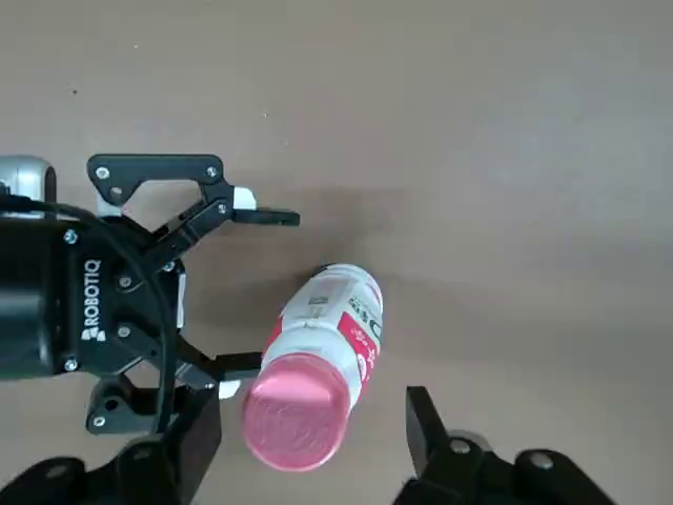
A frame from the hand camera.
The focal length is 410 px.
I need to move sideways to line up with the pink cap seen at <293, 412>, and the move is 0.7cm left.
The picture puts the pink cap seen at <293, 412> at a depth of 14.6cm.
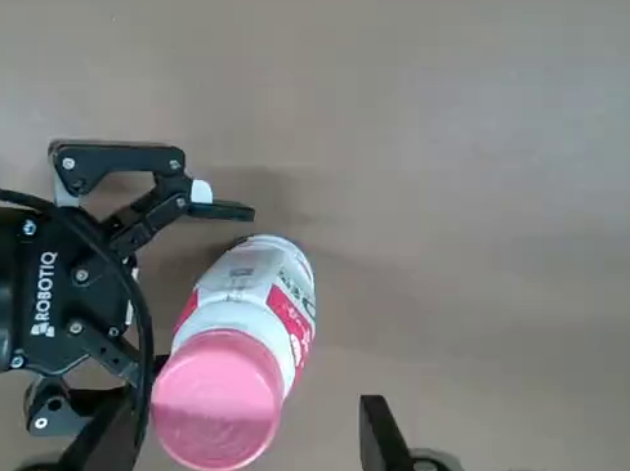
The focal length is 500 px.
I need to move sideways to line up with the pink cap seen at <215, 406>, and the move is 0.9cm left.
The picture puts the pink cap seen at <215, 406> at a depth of 14.6cm.
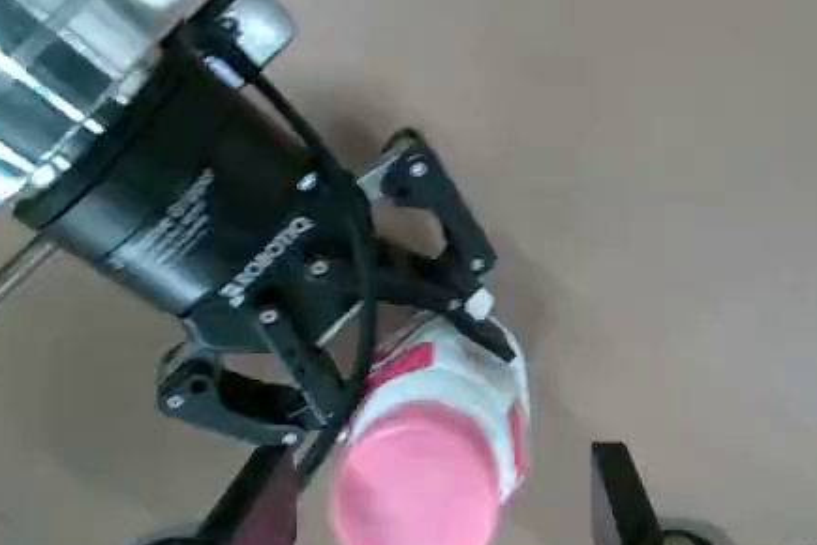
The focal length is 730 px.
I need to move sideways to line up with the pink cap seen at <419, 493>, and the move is 0.5cm left.
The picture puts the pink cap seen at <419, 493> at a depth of 14.9cm.
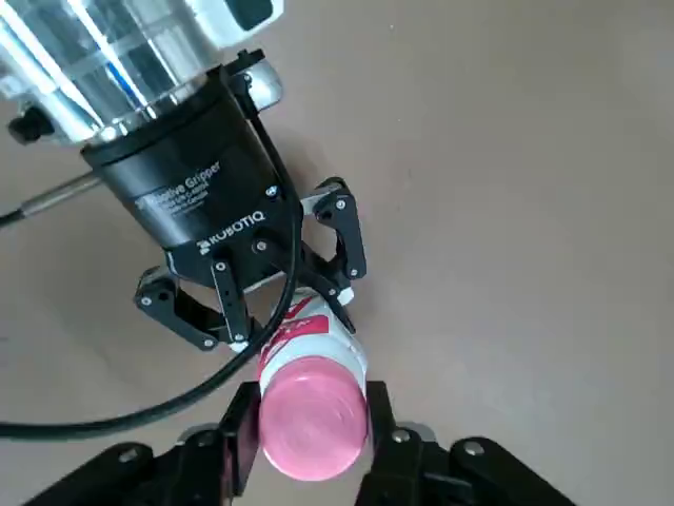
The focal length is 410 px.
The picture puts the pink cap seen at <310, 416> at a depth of 13.2cm.
